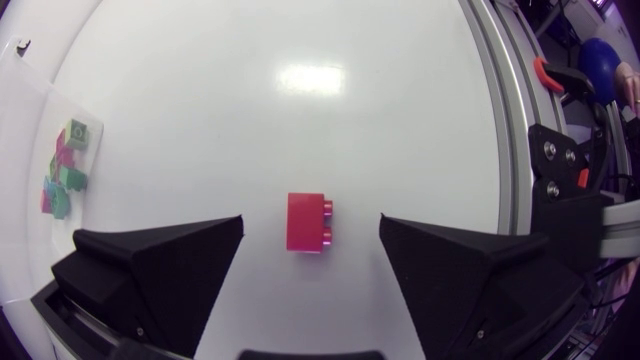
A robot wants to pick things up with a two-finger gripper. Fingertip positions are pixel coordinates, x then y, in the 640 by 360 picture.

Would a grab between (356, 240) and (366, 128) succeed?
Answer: No

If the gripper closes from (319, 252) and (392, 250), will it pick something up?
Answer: No

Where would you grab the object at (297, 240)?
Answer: [[276, 220], [349, 221]]

